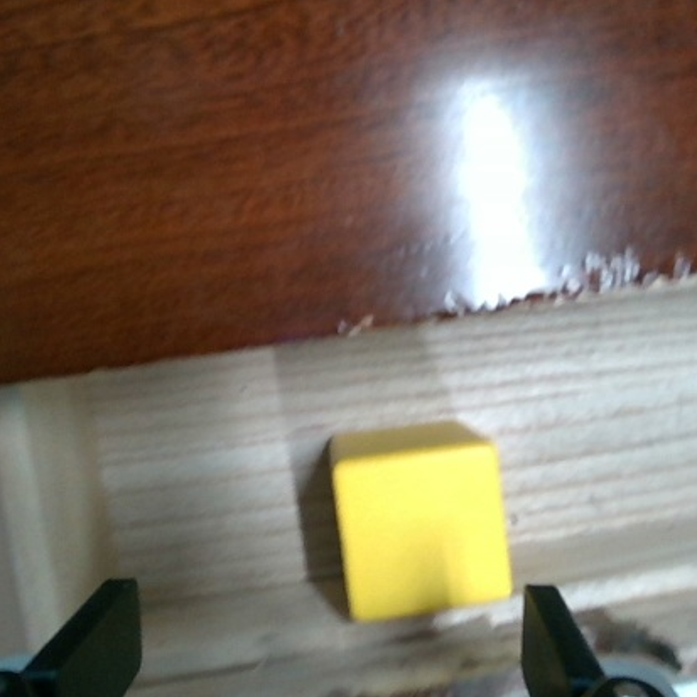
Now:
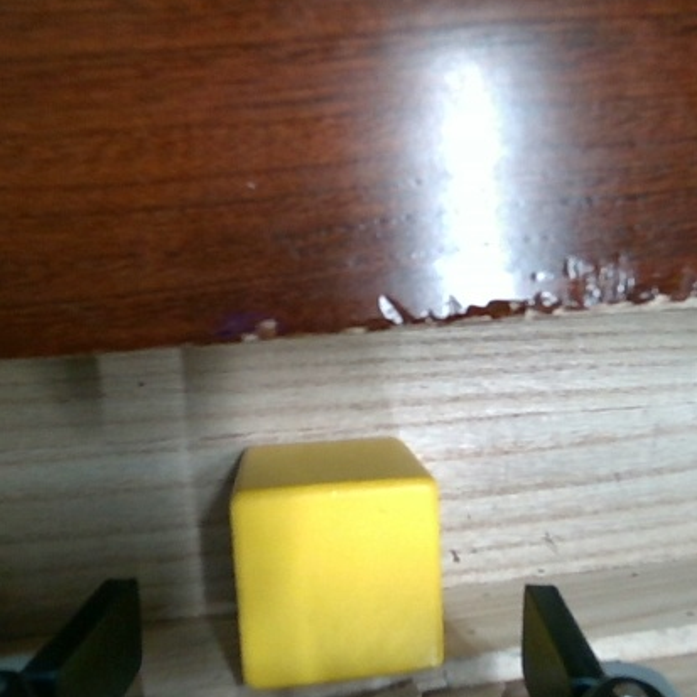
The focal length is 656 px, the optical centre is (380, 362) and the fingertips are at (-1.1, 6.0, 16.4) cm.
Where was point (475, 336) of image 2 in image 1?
[516, 329]
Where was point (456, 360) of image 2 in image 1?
[502, 351]
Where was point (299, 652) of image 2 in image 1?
[393, 591]
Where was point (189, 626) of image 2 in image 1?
[295, 587]
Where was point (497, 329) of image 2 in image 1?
[535, 321]
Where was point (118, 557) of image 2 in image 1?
[234, 533]
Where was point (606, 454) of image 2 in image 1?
[638, 424]
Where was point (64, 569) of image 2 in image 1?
[192, 545]
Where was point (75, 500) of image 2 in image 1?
[196, 487]
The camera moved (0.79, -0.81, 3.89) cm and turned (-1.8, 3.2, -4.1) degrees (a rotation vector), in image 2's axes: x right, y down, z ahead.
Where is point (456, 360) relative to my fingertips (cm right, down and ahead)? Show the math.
Match in image 1: (502, 351)
Lens distortion: small
Without the rotation = (502, 351) rotated by (1.8, -3.2, 4.1) degrees = (466, 338)
Disparity in y = 338 - 360 = -22 px
Pixels from centre = 338 - 362 = -24 px
Depth = (focal length * move down - pixels from centre * move ahead) / disparity = (656 * (-0.81) - (-24) * 3.89) / (-22) = (-531.36 - (-93.36)) / (-22) = -438 / (-22) = 19.9 cm
Right of the camera = (x - centre x) * depth / focal length = (456 - 380) * 19.9 / 656 = 2.3 cm
Down from the camera = (y - centre y) * depth / focal length = (360 - 362) * 19.9 / 656 = -0.1 cm
From the fingertips = (right, down, depth) - fingertips = (2.3, -0.1, 19.9) - (-1.1, 6.0, 16.4) = (3.4, -6.1, 3.5) cm
Between the fingers? no
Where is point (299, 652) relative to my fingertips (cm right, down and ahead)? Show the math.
Match in image 1: (393, 591)
Lens distortion: small
Without the rotation = (393, 591) rotated by (1.8, -3.2, 4.1) degrees = (341, 567)
Disparity in y = 567 - 652 = -85 px
Pixels from centre = 567 - 362 = 205 px
Depth = (focal length * move down - pixels from centre * move ahead) / disparity = (656 * (-0.81) - 205 * 3.89) / (-85) = (-531.36 - 797.45) / (-85) = -1328.81 / (-85) = 15.6 cm
Right of the camera = (x - centre x) * depth / focal length = (299 - 380) * 15.6 / 656 = -1.9 cm
Down from the camera = (y - centre y) * depth / focal length = (652 - 362) * 15.6 / 656 = 6.9 cm
From the fingertips = (right, down, depth) - fingertips = (-1.9, 6.9, 15.6) - (-1.1, 6.0, 16.4) = (-0.8, 0.9, -0.8) cm
Between the fingers? yes
